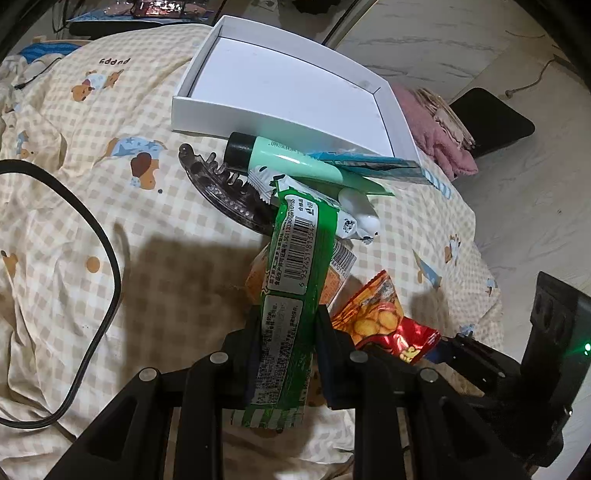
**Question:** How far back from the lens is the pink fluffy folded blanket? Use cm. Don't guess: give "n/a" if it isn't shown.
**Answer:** 54.4 centimeters.

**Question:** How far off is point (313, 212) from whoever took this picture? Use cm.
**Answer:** 11.3 centimeters.

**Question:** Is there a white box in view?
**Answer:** Yes.

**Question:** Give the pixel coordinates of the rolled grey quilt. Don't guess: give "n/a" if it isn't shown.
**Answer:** n/a

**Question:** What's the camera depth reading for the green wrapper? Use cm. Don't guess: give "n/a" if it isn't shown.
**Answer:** 10.5 centimeters.

